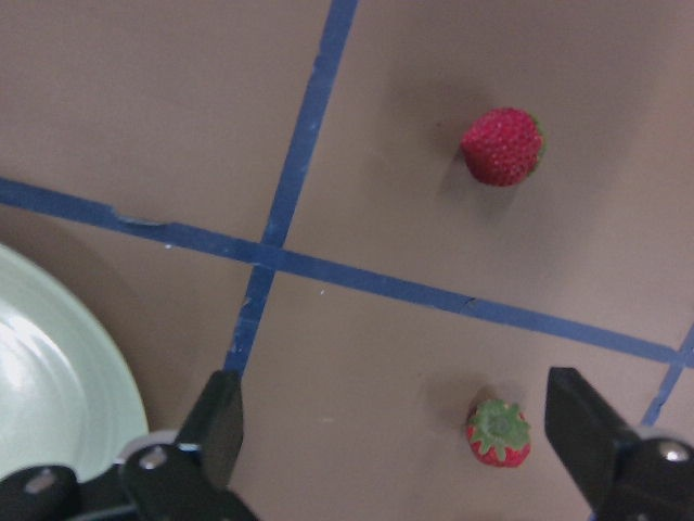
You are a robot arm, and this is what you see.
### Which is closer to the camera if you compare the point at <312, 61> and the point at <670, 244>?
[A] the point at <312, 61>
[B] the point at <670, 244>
A

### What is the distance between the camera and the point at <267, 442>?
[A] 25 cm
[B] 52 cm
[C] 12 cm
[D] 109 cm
A

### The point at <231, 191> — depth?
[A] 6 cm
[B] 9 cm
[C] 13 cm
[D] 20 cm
D

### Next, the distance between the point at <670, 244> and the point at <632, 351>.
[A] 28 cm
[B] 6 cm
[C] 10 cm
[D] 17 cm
B

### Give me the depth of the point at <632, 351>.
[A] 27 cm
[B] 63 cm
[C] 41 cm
A

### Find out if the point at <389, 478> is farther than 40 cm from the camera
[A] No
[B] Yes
A

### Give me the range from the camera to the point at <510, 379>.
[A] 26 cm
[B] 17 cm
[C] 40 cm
A

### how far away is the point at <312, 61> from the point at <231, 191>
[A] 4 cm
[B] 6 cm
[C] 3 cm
B

